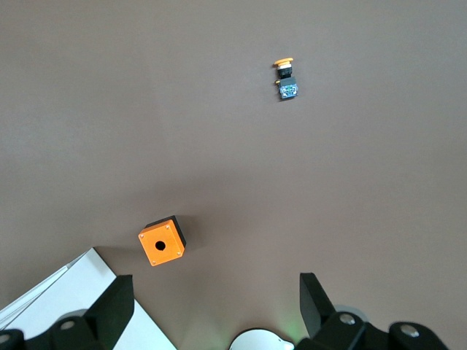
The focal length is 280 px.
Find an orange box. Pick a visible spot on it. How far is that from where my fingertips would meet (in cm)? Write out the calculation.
Where the fingertips would meet: pixel (216, 278), depth ≈ 16.4 cm
Orange box: pixel (163, 240), depth ≈ 59.5 cm
Ahead = object depth − fingertip depth = 59.5 − 16.4 = 43.1 cm
Right of the fingertips ≈ -14.1 cm
Down from the fingertips ≈ 7.7 cm
Straight-line distance = √(ahead² + right² + down²) = √(43.1² + (-14.1)² + 7.7²) = 46.0 cm
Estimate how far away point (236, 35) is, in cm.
57.9
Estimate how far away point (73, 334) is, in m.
0.098
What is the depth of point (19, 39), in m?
0.577
